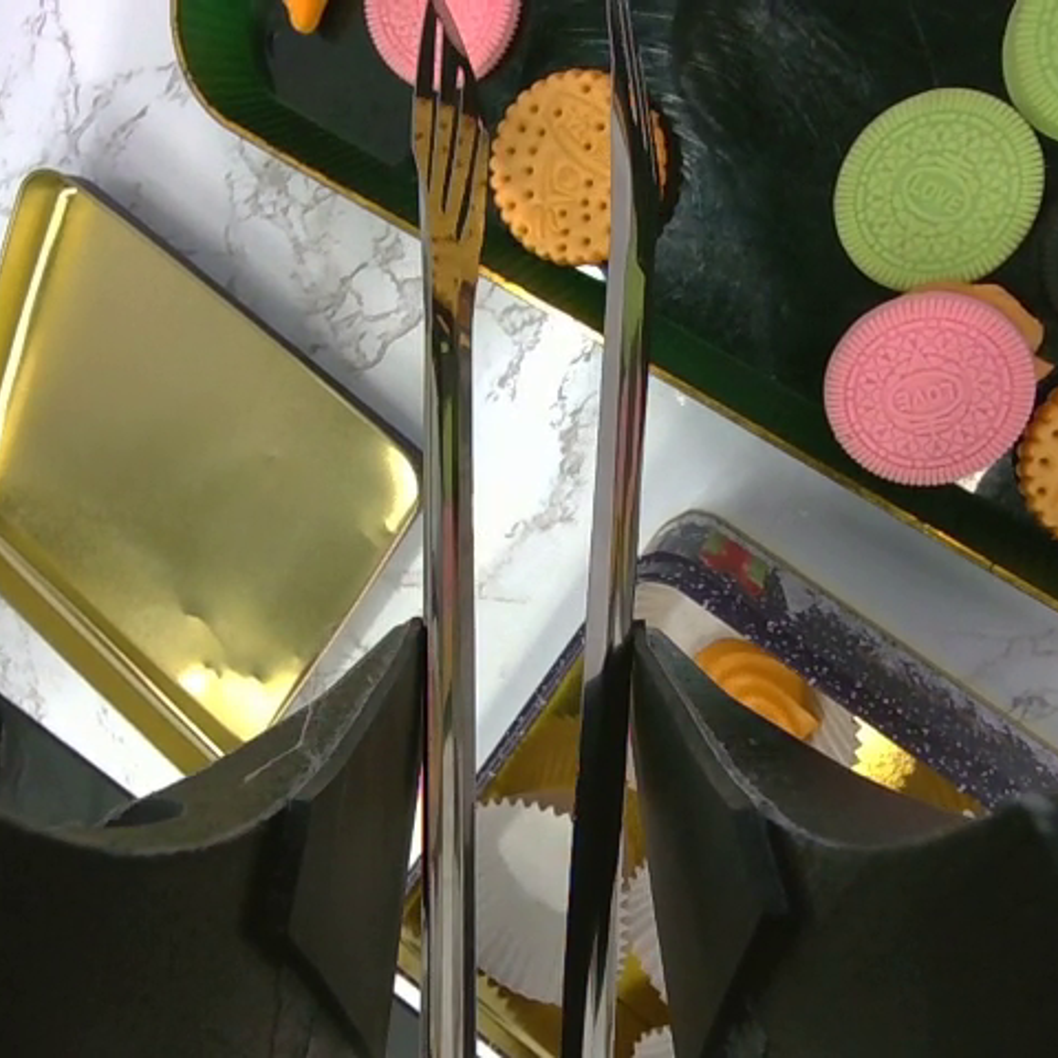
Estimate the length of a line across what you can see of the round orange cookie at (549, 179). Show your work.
Actual span ≈ 4.6 cm
Opposite edges: (549, 73), (549, 261)
Span in pixels = 261 - 73 = 188 px
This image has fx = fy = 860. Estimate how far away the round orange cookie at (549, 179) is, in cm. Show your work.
Distance from the camera = focal length × actual span / span in pixels = 860 × 4.6 / 188 = 21.0 cm
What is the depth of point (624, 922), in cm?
26.3
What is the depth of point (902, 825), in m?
0.068
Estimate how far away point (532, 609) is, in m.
0.282
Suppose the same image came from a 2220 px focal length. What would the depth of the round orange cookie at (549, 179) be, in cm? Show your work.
Distance from the camera = focal length × actual span / span in pixels = 2220 × 4.6 / 188 = 54.3 cm
